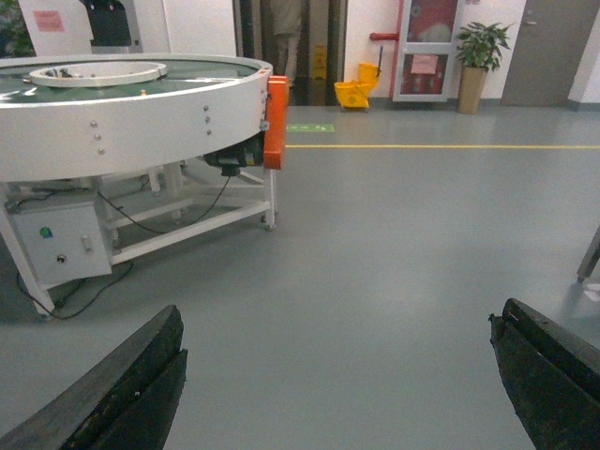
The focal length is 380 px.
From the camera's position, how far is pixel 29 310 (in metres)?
1.554

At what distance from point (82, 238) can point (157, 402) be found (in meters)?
1.541

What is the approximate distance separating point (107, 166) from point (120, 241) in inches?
30.29

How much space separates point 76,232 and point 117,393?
5.062 feet

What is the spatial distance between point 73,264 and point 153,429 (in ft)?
5.246

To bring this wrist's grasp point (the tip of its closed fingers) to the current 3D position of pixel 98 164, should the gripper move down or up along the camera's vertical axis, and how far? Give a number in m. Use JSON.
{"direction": "up", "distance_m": 0.253}

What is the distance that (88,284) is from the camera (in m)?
1.702

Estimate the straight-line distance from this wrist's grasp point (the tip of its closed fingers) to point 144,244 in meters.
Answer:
1.740

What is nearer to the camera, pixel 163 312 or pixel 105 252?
pixel 163 312

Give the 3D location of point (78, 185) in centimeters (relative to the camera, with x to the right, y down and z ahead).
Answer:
(-96.5, -20.9, 157.8)

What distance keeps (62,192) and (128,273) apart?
49.6cm

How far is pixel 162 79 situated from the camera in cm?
184.6

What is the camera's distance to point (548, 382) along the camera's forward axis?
0.262 feet

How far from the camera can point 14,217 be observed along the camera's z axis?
50.74 inches

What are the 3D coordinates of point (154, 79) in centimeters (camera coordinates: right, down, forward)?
(-75.0, -75.9, 183.0)

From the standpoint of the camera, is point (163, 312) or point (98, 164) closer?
point (163, 312)

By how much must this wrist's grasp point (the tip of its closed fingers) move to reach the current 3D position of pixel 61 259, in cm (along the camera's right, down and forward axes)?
(-93.3, 6.9, 130.8)

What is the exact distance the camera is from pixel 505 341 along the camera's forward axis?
0.095 m

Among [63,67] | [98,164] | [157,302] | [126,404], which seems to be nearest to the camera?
[126,404]

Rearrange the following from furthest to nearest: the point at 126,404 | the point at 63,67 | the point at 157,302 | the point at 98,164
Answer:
the point at 63,67, the point at 157,302, the point at 98,164, the point at 126,404

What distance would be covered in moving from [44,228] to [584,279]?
227.7 centimetres

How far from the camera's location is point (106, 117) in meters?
1.202

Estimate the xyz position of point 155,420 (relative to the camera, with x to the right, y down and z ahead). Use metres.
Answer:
(-0.036, 0.044, 0.088)

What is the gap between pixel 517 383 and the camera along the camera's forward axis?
0.090 meters

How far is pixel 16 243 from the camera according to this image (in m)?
1.309

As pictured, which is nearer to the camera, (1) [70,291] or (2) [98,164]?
(2) [98,164]

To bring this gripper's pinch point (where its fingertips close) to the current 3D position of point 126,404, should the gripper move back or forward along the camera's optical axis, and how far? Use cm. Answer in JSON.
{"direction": "back", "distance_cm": 2.6}
